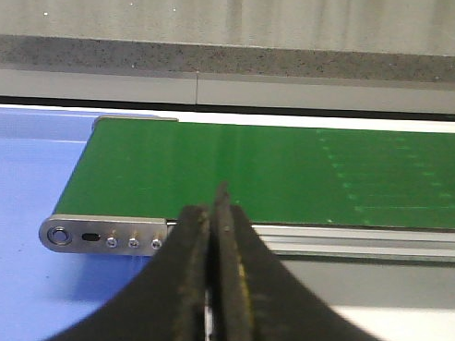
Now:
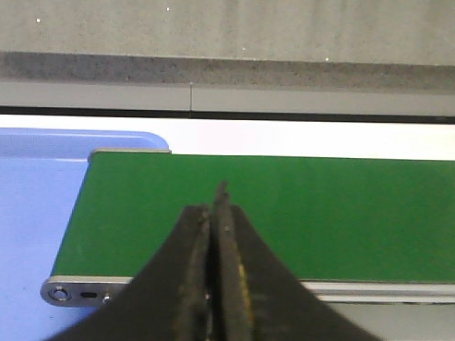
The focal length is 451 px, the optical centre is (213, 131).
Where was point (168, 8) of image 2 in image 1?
[174, 10]
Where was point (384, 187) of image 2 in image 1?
[401, 153]
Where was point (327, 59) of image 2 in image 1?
[334, 49]
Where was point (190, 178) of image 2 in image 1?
[199, 142]
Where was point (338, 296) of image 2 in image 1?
[360, 248]
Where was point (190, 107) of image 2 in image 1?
[195, 100]
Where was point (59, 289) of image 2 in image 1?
[59, 230]
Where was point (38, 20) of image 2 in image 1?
[45, 14]
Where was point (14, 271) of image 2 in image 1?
[9, 235]
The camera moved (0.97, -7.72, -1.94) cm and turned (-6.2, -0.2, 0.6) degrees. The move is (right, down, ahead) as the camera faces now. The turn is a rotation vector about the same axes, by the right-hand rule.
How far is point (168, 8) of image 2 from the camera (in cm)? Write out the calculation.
Match in image 1: (174, 10)
Lens distortion: small
Corrected for the turn = (174, 10) rotated by (6.2, 0.2, -0.6) degrees = (173, -44)
Parallax in y = -44 − 8 = -52 px
Pixels from centre = -44 − 131 = -175 px
Depth = (focal length × move down − pixels from centre × move ahead) ÷ parallax = (451 × (-7.72) − (-175) × (-1.94)) ÷ (-52) = (-3481.72 − 339.5) ÷ (-52) = -3821.22 ÷ (-52) = 73.5 cm
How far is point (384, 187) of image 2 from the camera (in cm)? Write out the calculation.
Match in image 1: (401, 153)
Lens distortion: small
Corrected for the turn = (401, 153) rotated by (6.2, 0.2, -0.6) degrees = (403, 102)
Parallax in y = 102 − 187 = -85 px
Pixels from centre = 102 − 131 = -29 px
Depth = (focal length × move down − pixels from centre × move ahead) ÷ parallax = (451 × (-7.72) − (-29) × (-1.94)) ÷ (-85) = (-3481.72 − 56.26) ÷ (-85) = -3537.98 ÷ (-85) = 41.6 cm
